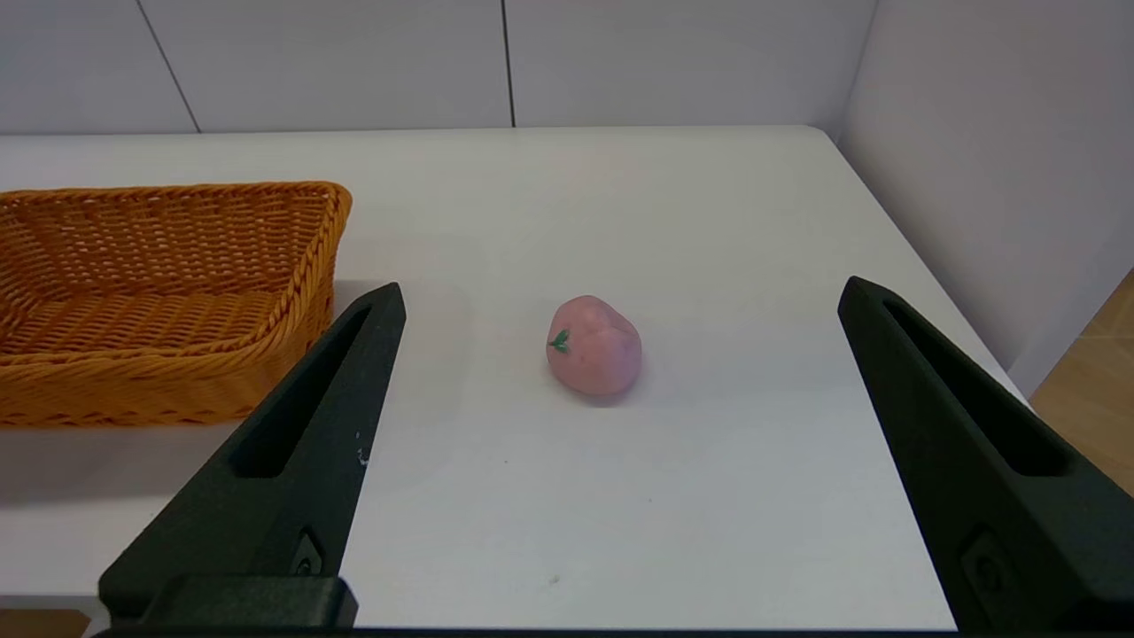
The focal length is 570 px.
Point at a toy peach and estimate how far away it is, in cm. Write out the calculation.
Pixel: (592, 335)
Edges: (550, 326), (639, 370)
Apparent size = √((639 − 550)² + (370 − 326)²) = 99 px
Actual size ≈ 5.6 cm
Distance = focal length × actual size / apparent size = 570 × 5.6 / 99 = 32.2 cm
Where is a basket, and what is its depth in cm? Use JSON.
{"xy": [166, 280], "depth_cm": 42.0}
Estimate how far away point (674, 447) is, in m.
0.310
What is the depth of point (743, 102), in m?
0.643
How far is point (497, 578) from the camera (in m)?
0.257
